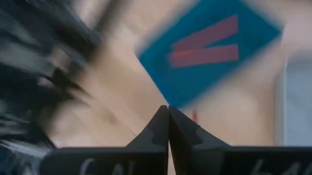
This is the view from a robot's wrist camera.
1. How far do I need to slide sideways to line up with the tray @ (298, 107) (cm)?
right by 27
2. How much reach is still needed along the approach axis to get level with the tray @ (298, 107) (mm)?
179
